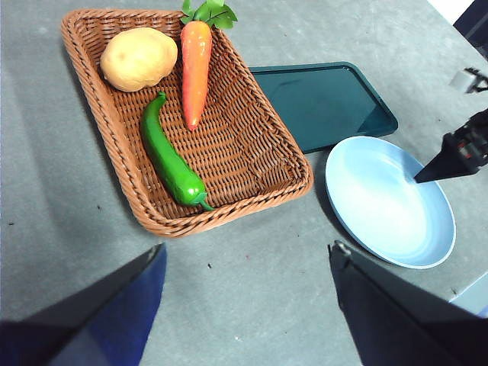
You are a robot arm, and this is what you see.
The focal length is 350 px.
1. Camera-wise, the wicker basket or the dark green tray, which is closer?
The wicker basket.
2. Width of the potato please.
0.091 m.
